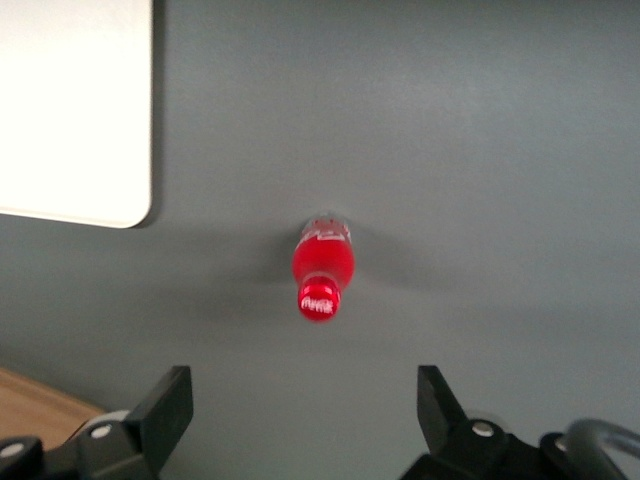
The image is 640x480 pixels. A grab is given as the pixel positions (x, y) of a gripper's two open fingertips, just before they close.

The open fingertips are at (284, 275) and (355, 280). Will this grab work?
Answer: Yes

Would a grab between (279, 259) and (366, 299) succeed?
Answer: Yes

